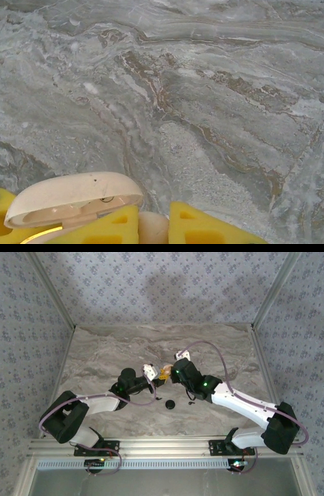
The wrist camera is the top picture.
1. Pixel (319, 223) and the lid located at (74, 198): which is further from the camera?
Pixel (319, 223)
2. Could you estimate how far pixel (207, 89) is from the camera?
369 mm
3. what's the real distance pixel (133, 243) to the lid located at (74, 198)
33 mm
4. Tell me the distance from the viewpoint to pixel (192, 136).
331 mm
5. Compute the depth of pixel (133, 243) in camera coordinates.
65 mm
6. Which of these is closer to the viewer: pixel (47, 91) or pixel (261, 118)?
Pixel (261, 118)
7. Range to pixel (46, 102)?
383 mm
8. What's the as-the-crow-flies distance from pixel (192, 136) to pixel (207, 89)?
81 mm
